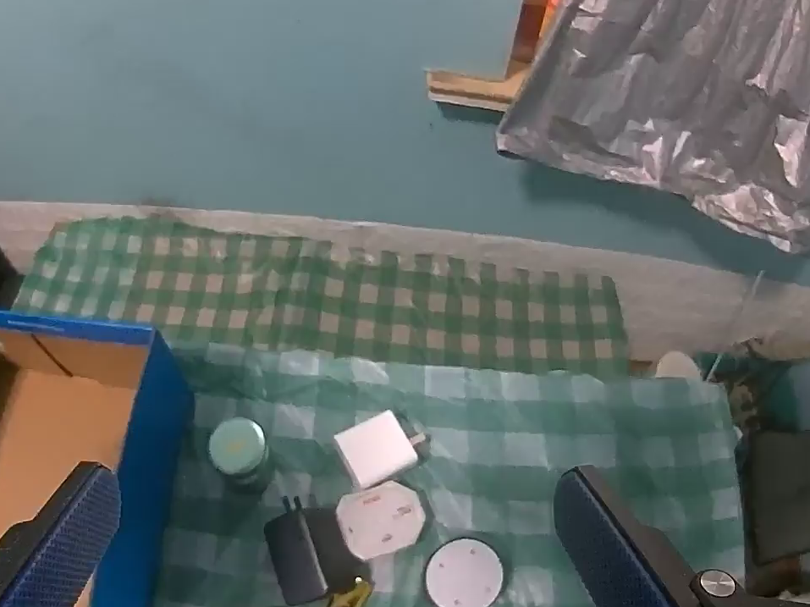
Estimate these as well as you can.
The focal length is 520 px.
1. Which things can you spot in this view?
There is an open blue box, a small green-lidded jar, a white charger, a black plug adapter, a pale octagonal item, a white round disc, a brass-coloured object, checkered cloths and a silvery sheet.
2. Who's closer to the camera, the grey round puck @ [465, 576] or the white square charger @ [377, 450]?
grey round puck
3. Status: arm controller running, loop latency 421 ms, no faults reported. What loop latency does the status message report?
421 ms
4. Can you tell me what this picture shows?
It looks down past two dark gripper fingers at a table with a green checkered cloth holding small items and an open box, with a teal wall and a crinkled silver sheet behind.
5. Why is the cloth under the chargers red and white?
It isn't red; the checkered cloth there is green and white.
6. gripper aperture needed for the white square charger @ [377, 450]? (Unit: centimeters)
5.3
